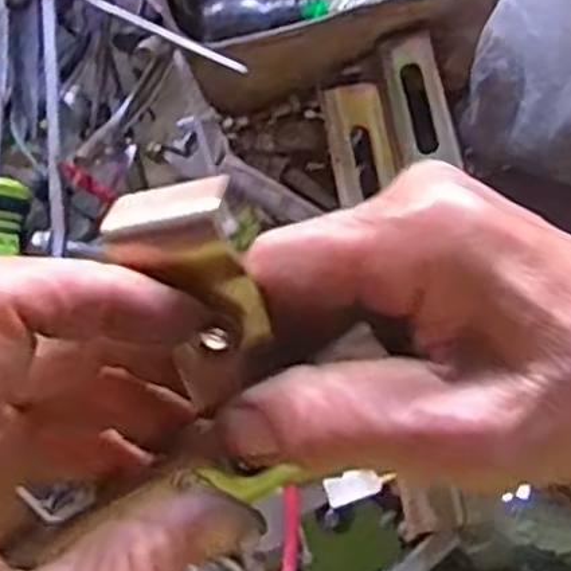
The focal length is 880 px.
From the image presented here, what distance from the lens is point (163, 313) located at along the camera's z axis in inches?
7.79

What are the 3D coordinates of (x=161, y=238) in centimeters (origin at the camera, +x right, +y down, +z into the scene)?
(-2.7, -1.1, 19.8)

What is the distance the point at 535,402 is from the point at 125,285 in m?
0.09

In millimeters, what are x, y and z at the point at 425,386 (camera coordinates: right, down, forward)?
(30, 21, 189)

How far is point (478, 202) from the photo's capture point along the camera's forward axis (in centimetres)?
18.6

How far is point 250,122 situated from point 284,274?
0.666ft

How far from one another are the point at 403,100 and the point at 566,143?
6.8 centimetres

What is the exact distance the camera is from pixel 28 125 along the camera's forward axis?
37.9cm

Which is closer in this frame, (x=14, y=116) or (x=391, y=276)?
(x=391, y=276)

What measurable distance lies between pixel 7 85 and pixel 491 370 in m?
0.28

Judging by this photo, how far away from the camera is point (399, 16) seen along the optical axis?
0.35 meters

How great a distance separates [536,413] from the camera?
0.18 m

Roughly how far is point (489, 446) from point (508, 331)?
0.02 meters

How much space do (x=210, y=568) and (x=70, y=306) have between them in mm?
194

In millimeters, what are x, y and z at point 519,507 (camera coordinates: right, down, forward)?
(90, 84, 334)

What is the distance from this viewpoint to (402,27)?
1.168 ft

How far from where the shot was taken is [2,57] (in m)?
0.38

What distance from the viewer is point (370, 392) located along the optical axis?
0.19 meters

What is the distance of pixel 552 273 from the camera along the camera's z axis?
18.4cm
